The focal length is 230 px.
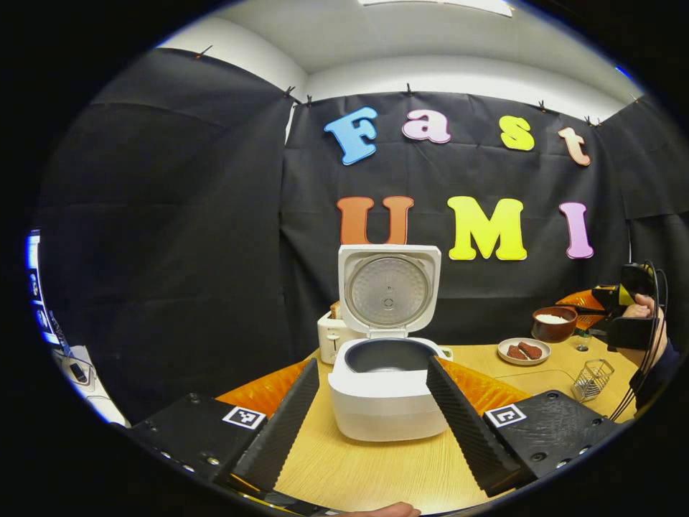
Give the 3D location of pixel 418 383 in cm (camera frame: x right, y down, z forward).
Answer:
(9.6, 19.9, 26.5)

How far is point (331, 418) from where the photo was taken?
372mm

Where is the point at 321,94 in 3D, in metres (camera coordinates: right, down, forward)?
(-0.185, -1.055, 0.983)

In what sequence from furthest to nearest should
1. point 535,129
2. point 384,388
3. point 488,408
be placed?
point 535,129
point 384,388
point 488,408

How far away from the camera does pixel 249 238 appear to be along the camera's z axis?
2.766 feet

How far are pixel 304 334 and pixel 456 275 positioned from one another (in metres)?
0.71

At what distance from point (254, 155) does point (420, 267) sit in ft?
2.75

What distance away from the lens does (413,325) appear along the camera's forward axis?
50.6 cm

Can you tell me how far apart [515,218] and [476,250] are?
9.80 inches

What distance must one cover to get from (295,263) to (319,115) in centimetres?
86.3

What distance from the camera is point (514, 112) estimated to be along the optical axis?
692mm

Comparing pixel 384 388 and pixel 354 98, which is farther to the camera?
pixel 354 98

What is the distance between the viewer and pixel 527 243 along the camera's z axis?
28.60 inches

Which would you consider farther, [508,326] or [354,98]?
[354,98]

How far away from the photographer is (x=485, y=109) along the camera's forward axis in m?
0.74

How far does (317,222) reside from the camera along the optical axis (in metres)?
0.96

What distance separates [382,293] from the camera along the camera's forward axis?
19.77 inches

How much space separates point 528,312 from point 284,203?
120.1 centimetres

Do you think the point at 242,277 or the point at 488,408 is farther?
the point at 242,277

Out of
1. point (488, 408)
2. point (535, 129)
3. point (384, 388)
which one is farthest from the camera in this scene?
point (535, 129)

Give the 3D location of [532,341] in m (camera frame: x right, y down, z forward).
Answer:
(0.663, 0.347, 0.566)

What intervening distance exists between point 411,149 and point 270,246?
773 mm

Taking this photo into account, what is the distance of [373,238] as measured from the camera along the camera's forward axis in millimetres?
920
